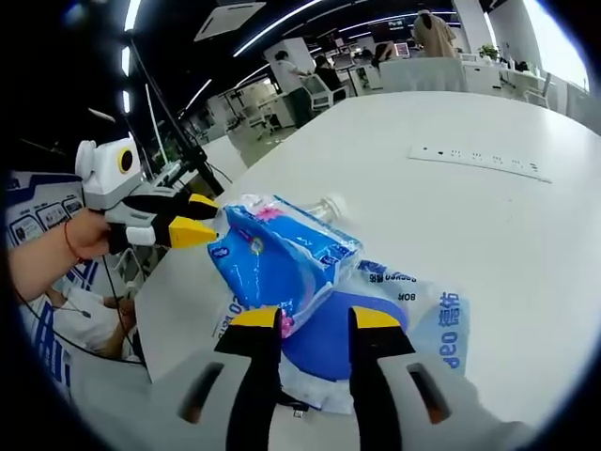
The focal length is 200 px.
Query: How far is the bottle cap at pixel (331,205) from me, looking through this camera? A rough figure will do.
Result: Close to 9 in.
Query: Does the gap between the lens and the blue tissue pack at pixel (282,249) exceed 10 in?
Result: No.
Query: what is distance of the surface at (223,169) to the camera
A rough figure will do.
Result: 70 in or so.
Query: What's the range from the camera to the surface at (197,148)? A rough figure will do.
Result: 21 in.
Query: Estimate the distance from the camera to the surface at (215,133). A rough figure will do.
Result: Around 101 in.
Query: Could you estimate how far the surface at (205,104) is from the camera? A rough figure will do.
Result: 171 in.
